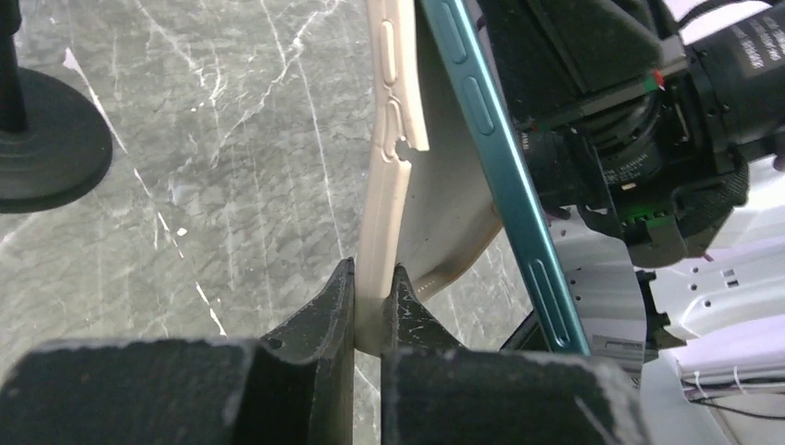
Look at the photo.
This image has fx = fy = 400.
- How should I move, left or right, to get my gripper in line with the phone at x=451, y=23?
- That's right.
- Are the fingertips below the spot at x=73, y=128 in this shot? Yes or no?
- Yes.
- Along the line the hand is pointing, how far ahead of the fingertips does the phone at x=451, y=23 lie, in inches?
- The phone at x=451, y=23: 0.9 in.
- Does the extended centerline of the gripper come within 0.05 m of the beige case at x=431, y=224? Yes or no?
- yes
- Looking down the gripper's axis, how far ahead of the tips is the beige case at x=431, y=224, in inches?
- 0.7 in from the fingertips.
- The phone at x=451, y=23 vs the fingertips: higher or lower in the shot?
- In the shot, the phone at x=451, y=23 appears higher than the fingertips.
